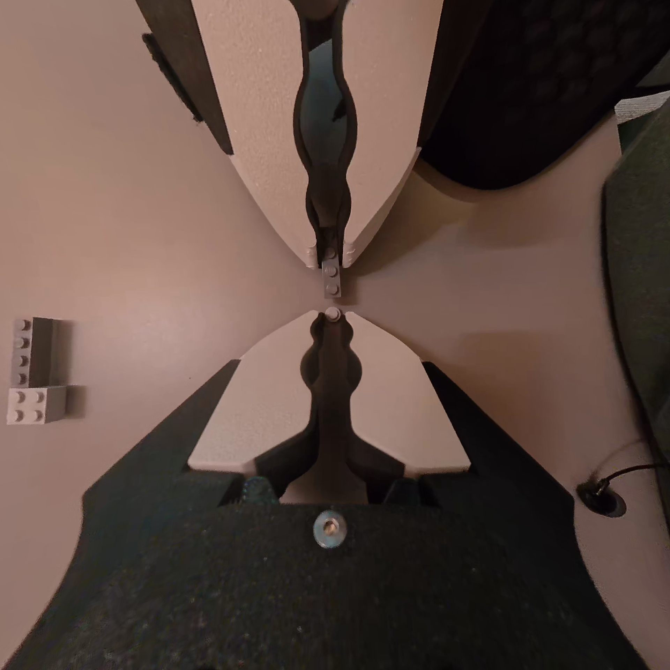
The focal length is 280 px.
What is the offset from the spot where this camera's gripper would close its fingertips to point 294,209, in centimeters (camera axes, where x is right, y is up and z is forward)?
(-1.4, 3.8, -3.8)

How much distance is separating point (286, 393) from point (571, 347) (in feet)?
0.522

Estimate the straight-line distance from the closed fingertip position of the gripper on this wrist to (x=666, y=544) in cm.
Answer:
21.1

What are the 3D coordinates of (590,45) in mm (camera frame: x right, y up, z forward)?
(128, 144, 140)

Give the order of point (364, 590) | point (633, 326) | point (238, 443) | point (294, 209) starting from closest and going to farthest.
point (364, 590)
point (238, 443)
point (294, 209)
point (633, 326)

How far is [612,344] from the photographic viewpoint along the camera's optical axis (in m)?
0.153

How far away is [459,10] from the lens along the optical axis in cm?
7.3

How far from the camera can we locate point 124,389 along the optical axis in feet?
0.459

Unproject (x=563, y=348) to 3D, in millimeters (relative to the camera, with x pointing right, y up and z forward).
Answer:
(124, -7, 152)

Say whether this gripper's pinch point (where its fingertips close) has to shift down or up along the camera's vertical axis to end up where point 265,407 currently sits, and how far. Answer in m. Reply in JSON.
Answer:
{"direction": "down", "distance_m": 0.029}

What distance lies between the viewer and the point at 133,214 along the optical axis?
14.6 cm

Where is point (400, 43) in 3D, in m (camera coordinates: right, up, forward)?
(0.018, 0.080, 0.077)

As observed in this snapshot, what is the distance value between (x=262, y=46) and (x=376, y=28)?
31 mm

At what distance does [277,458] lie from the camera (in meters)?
0.066

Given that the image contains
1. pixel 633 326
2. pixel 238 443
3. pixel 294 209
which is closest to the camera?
pixel 238 443

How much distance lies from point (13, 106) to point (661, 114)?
0.318 meters

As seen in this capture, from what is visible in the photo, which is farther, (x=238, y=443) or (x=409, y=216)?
(x=409, y=216)

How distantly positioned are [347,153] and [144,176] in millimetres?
116

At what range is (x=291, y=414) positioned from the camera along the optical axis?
0.075 m

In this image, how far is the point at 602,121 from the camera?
6.31 inches

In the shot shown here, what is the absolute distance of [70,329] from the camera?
14.0cm

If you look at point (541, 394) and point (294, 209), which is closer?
point (294, 209)

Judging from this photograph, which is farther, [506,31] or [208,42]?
[506,31]

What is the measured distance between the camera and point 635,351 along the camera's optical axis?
0.139m

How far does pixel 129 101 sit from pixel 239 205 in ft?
0.262

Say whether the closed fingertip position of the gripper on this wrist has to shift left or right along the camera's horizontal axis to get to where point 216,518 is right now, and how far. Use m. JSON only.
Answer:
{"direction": "left", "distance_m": 0.020}

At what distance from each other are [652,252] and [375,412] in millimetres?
157
